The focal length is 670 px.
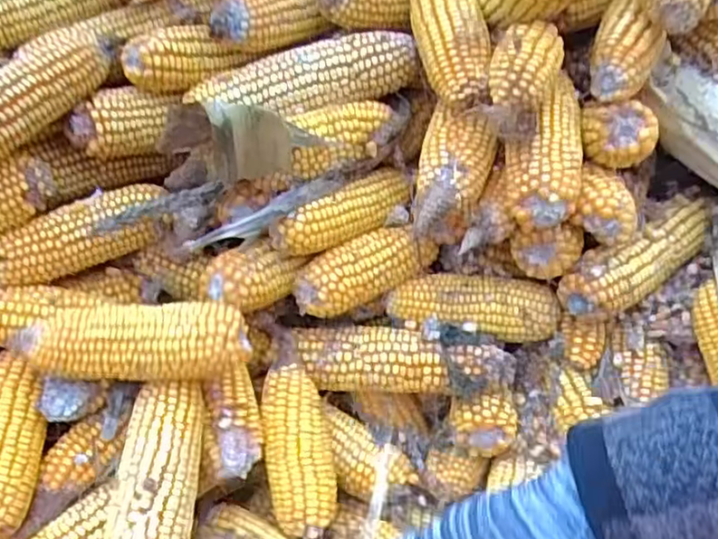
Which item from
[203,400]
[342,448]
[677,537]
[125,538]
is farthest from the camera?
[342,448]

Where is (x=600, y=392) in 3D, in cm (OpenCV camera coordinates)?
(19.1, 9.8, 53.2)

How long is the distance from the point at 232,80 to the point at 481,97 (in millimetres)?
191

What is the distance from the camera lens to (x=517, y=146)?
47.7 centimetres

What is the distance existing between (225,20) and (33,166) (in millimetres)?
177

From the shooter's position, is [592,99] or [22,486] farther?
[592,99]

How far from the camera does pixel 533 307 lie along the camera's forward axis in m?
0.55

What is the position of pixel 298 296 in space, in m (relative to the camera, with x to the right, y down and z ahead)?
(-0.050, 0.022, 0.551)

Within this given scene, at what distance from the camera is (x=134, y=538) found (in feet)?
1.39

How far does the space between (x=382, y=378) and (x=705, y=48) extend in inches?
14.86

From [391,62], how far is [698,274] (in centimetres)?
31.2

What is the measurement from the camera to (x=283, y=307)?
1.960ft

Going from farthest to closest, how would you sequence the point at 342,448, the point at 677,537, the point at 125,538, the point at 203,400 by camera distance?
the point at 342,448
the point at 203,400
the point at 125,538
the point at 677,537

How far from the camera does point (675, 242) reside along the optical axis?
1.796 feet

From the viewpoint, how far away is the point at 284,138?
0.49m

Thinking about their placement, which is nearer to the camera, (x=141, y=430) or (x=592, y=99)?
(x=141, y=430)

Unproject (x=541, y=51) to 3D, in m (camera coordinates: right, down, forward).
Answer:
(0.126, -0.150, 0.462)

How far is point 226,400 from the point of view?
0.51 m

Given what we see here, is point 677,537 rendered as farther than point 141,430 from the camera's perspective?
No

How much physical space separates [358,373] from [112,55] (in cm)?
31.6

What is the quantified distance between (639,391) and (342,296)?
24.5cm

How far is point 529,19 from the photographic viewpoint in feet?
1.58

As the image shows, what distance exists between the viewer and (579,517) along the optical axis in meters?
0.29
